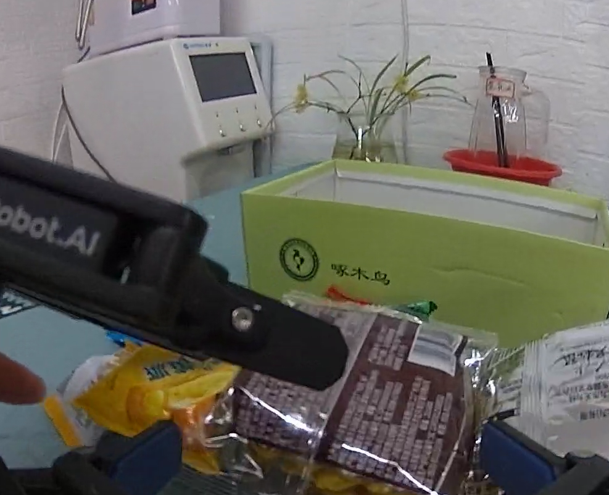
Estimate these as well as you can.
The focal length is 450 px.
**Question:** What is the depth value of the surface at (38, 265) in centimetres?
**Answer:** 7.0

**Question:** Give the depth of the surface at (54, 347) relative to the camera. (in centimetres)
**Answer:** 32.6

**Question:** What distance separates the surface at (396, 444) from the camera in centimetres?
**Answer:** 14.0

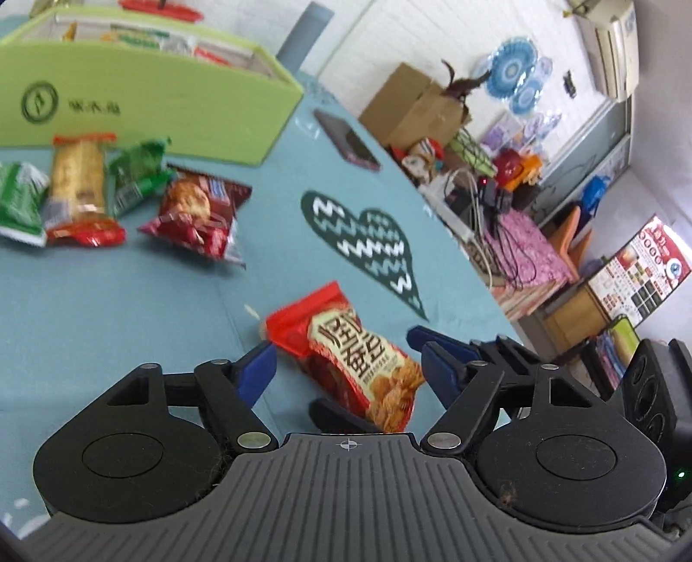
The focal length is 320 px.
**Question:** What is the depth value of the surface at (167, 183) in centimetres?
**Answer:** 19.3

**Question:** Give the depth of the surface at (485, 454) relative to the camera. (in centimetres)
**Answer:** 5.4

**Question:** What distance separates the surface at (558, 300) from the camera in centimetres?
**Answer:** 242.5

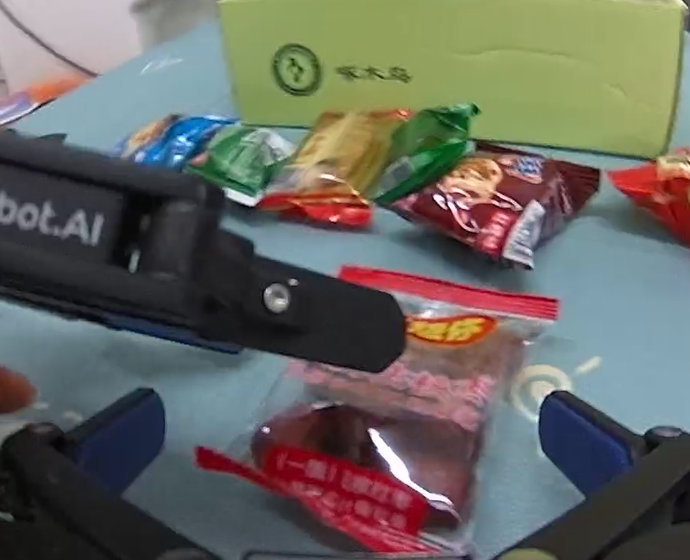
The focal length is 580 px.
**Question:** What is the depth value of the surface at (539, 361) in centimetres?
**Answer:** 19.3

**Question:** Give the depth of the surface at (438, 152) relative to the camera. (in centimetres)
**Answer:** 27.0

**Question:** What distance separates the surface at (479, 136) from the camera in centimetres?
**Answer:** 32.8

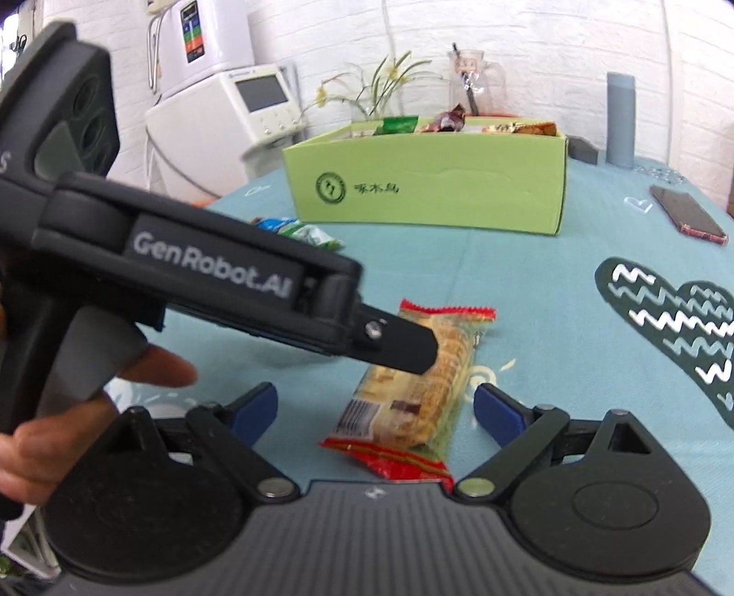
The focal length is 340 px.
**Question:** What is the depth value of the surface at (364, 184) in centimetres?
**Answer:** 32.2

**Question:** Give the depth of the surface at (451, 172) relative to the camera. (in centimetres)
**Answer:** 28.2

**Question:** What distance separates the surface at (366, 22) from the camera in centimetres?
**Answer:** 63.2

